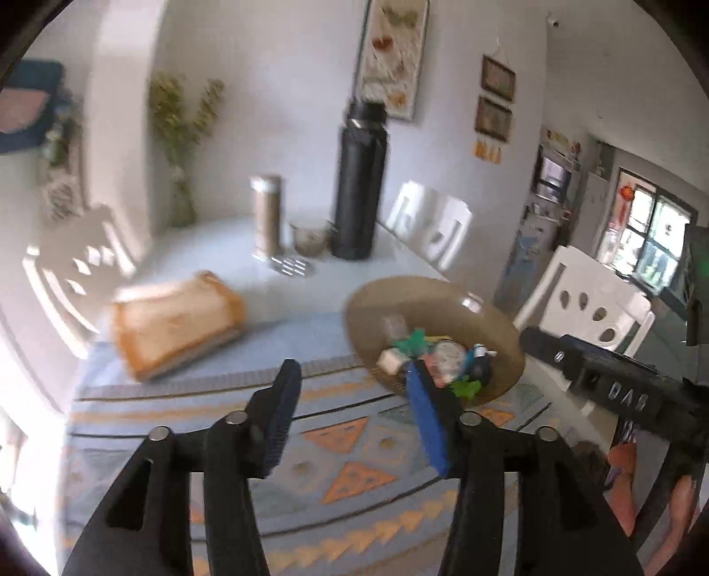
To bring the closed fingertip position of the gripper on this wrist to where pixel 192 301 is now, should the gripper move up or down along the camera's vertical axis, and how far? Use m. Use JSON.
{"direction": "up", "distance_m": 0.028}

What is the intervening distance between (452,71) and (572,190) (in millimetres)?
4218

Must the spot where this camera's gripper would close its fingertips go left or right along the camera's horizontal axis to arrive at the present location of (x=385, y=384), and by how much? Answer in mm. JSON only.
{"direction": "right", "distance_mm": 37}

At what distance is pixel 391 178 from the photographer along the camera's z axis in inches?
41.04

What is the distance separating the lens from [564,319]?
0.576 m

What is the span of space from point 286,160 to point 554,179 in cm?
428.2

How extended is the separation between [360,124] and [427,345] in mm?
455

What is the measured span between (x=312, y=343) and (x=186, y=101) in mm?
862

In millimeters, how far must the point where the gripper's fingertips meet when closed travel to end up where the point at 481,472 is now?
83

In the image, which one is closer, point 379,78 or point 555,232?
point 379,78

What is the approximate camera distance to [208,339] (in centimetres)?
33.4

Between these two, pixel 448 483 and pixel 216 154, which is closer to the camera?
pixel 448 483

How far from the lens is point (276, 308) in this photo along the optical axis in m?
0.464

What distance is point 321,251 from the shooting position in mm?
647

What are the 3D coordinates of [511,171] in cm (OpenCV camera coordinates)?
(89.5, -69.6, 122.0)

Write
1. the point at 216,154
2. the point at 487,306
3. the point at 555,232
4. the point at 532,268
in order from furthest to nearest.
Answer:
the point at 555,232 → the point at 532,268 → the point at 216,154 → the point at 487,306

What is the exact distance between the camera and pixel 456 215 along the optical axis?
738 mm

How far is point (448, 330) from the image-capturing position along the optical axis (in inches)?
17.39

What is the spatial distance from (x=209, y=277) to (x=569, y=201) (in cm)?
516.5

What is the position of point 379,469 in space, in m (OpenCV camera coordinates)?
(0.030, 0.182, 0.244)

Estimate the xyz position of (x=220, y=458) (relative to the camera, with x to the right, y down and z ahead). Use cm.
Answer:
(-3.7, 4.7, 6.1)

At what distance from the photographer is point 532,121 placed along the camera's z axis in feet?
3.497

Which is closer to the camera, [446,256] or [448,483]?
[448,483]

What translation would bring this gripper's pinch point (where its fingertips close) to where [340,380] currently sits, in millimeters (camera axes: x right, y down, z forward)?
(-14, 76, 217)

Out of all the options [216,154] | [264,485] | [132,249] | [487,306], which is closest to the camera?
[264,485]

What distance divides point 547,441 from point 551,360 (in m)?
0.078

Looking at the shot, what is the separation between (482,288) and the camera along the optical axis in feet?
5.425
